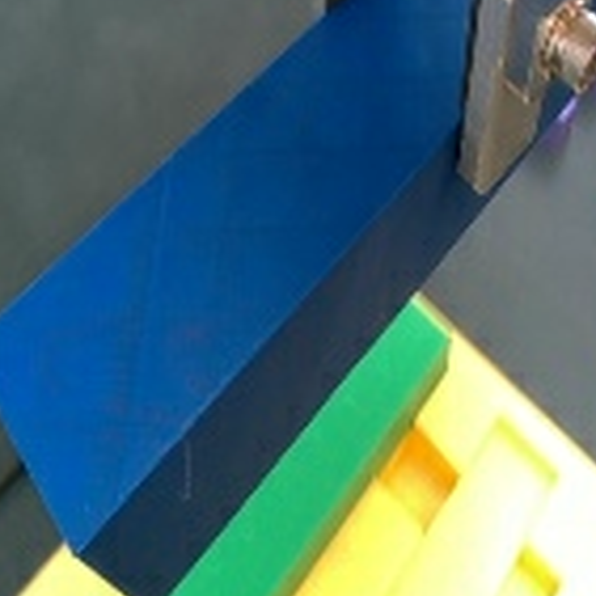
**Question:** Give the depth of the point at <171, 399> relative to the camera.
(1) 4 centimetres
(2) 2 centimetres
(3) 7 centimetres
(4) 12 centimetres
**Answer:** (4)

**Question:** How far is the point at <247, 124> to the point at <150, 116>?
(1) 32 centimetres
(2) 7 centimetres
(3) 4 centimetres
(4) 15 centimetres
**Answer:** (1)

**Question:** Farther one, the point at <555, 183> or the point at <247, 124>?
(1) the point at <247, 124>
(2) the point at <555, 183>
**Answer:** (2)

